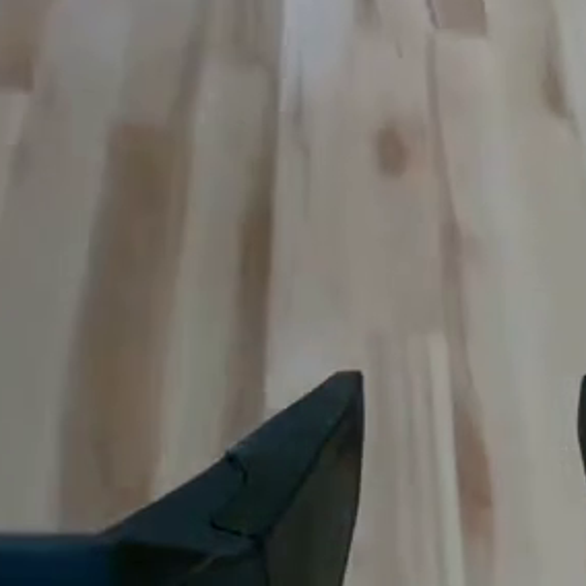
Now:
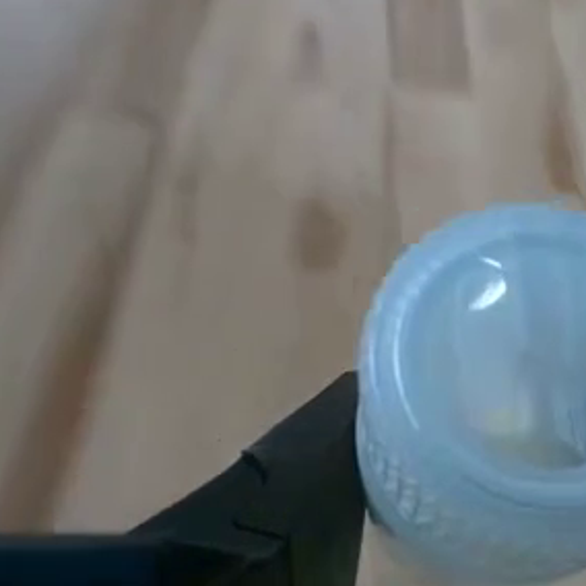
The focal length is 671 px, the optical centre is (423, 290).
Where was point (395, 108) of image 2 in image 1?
[433, 49]
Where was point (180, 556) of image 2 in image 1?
on the gripper
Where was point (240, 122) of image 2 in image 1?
[326, 64]
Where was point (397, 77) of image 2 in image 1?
[432, 21]
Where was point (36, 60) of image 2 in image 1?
[169, 15]
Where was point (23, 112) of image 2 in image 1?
[173, 60]
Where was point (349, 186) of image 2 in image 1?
[408, 114]
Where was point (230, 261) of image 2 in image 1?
[338, 171]
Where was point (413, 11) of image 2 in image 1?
out of view
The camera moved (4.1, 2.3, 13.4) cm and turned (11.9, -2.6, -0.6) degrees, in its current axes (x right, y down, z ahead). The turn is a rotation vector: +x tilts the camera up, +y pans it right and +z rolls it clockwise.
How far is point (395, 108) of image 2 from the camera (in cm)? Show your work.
In image 1: (433, 49)
Lens distortion: small
Without the rotation = (433, 49) rotated by (-11.9, 2.6, 0.6) degrees = (464, 197)
Parallax in y = 197 - 108 = 89 px
Pixels from centre = 197 - 290 = -93 px
Depth = (focal length * move down - pixels from centre * move ahead) / parallax = (671 * 2.3 - (-93) * 13.4) / 89 = (1543.3 - (-1246.2)) / 89 = 2789.5 / 89 = 31.3 cm
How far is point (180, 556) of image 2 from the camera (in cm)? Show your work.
In image 1: it moves with the camera, so can't triangulate
Estimated depth: about 3.5 cm
